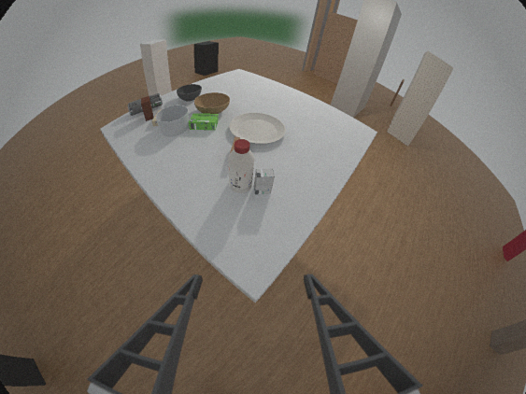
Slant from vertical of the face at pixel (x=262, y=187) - 0 deg
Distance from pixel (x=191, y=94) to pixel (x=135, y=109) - 22.1 cm
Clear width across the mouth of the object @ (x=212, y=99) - 11.9 cm
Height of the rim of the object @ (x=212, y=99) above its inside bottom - 4.3 cm
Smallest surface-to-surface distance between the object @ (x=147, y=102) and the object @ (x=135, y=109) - 2.1 cm
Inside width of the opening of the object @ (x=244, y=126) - 16.6 cm
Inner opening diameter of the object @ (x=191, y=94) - 9.5 cm
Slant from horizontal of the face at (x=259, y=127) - 0 deg
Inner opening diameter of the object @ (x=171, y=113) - 10.0 cm
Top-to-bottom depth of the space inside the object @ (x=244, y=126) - 1.3 cm
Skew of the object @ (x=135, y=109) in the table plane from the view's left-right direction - 32 deg
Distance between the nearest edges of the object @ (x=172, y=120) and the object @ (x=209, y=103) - 3.8 cm
